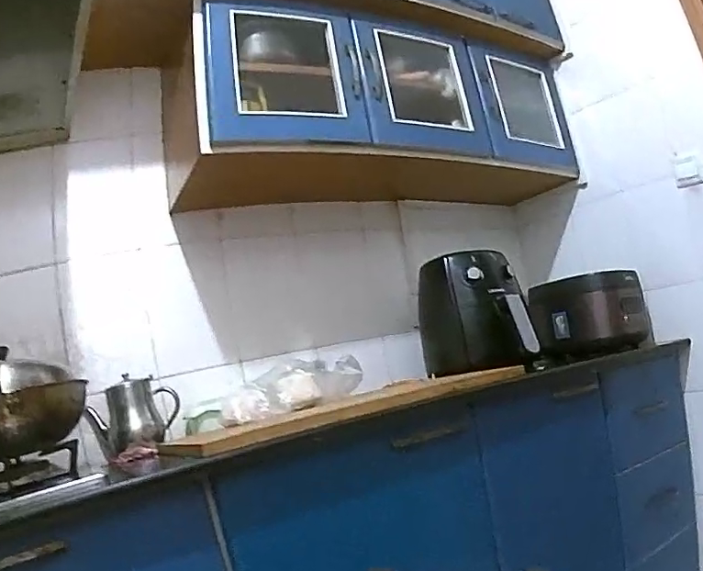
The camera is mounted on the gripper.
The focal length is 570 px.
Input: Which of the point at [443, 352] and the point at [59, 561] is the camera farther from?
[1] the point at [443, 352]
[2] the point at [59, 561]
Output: [1]
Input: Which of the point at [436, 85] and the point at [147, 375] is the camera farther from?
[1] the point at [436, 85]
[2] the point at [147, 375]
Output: [1]
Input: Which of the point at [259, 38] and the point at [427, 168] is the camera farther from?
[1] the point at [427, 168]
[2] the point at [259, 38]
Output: [1]
